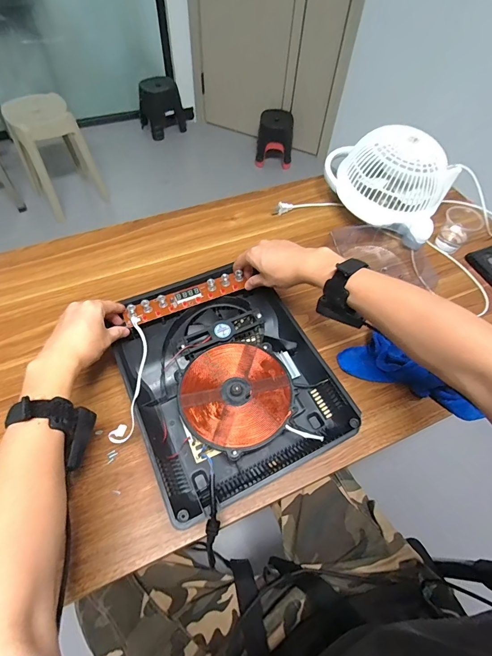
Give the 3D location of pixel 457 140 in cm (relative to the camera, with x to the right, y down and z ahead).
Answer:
(65.6, -58.1, 108.8)

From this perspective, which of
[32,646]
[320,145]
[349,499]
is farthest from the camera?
[320,145]

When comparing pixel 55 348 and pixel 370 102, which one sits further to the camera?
pixel 370 102

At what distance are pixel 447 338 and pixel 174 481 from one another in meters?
0.365

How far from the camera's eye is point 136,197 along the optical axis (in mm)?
2456

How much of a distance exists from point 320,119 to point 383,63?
84.5 centimetres

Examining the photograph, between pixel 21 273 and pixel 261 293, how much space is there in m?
0.449

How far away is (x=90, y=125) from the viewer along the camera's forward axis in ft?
7.279

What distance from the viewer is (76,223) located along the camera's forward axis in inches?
77.86

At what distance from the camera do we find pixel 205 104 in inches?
95.48

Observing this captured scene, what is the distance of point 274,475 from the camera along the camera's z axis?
0.475 meters

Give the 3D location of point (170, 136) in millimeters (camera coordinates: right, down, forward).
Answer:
(-511, -1291, 2360)

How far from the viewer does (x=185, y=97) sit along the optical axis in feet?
7.927

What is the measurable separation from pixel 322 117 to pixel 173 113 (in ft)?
3.198

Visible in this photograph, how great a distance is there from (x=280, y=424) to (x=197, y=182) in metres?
2.315

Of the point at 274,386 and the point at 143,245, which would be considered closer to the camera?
the point at 274,386

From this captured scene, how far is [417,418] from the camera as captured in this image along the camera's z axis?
53.3 cm

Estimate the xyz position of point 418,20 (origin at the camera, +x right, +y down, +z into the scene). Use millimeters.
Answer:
(578, -1026, 1171)

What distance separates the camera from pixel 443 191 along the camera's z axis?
73.3 cm

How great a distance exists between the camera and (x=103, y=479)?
1.530ft

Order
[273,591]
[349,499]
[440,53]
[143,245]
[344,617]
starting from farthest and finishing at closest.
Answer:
[440,53]
[143,245]
[349,499]
[273,591]
[344,617]

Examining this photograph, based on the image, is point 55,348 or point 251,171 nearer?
point 55,348

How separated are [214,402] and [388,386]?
28.1cm
